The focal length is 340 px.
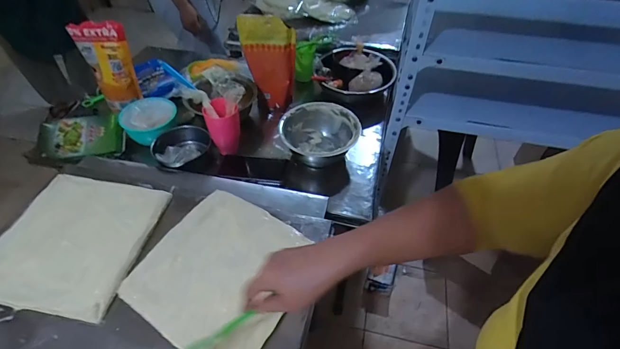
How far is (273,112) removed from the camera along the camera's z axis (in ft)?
3.35

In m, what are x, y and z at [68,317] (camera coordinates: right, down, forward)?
(-0.376, 0.222, 0.533)

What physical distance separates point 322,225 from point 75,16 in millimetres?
1716

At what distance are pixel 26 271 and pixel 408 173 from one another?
1.51 meters

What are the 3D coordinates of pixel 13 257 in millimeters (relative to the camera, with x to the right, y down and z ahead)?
(-512, 144, 592)

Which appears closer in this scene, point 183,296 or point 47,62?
point 183,296

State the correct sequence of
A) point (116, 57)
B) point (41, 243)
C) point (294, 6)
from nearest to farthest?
point (41, 243), point (116, 57), point (294, 6)

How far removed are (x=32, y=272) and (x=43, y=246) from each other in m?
0.05

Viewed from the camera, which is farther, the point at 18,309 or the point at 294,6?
the point at 294,6

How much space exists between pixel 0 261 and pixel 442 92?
98.6 cm

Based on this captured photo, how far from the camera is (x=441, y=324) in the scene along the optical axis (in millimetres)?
1293

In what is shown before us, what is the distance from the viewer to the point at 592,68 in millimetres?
757

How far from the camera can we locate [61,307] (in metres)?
0.54

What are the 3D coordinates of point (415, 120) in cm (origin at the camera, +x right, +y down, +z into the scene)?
(26.8, -13.7, 86.5)

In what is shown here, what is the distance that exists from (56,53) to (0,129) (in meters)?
0.59

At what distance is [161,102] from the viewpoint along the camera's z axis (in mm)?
902

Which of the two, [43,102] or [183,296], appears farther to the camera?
[43,102]

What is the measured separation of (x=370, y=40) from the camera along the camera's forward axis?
114.9 centimetres

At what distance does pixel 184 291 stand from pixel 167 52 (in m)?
1.00

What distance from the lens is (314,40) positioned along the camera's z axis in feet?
3.48

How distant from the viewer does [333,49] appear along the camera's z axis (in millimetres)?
1104

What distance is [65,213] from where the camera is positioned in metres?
0.64

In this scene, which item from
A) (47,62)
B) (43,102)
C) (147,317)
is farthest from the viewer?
(43,102)
